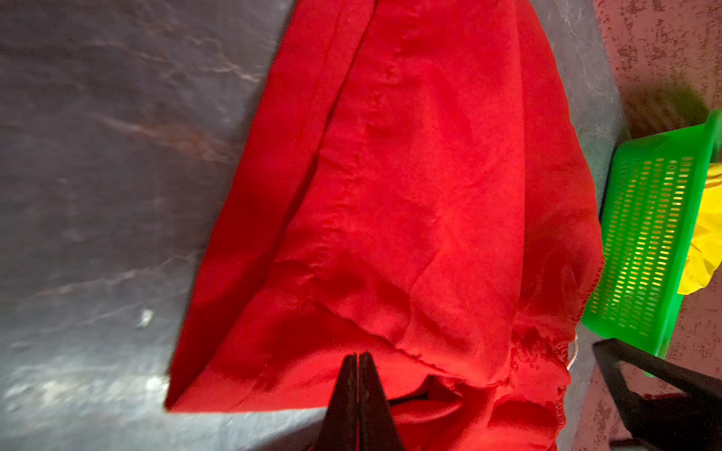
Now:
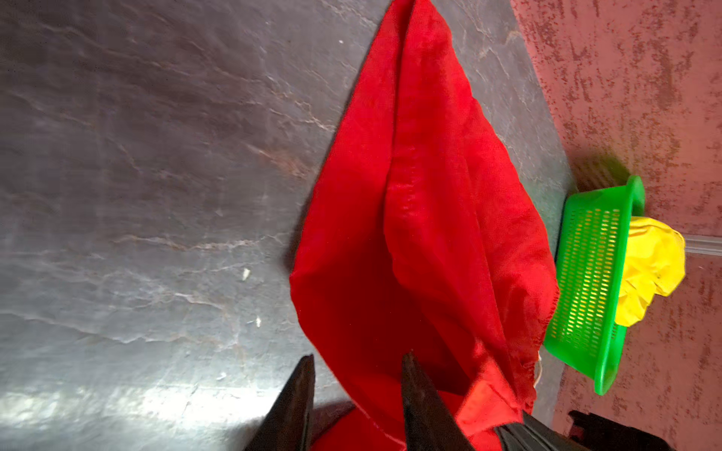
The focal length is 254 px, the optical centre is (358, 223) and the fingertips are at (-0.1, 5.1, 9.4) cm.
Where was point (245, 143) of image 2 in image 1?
[100, 117]
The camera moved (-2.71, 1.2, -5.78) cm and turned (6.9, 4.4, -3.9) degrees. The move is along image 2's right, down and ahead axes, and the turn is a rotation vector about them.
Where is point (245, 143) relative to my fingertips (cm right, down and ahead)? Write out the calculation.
Match in image 1: (100, 117)
Lens distortion: small
With the camera's turn undone = (100, 117) rotated by (-6.9, -4.4, 3.9) degrees = (78, 126)
Shift in x = 78 - 245 = -167 px
Pixels from centre = 78 - 358 = -280 px
Depth = (focal length × move right - pixels from centre × move ahead) / shift = (254 × (-2.71) - (-280) × (-5.78)) / (-167) = (-688.34 - 1618.4) / (-167) = -2306.74 / (-167) = 13.8 cm
Right of the camera ≈ -6.1 cm
Down from the camera ≈ -4.1 cm
Offset = (right, down, depth) - fingertips = (-6.1, -4.1, 13.8) - (-0.1, 5.1, 9.4) = (-6.0, -9.2, 4.4) cm
Between the fingers? no
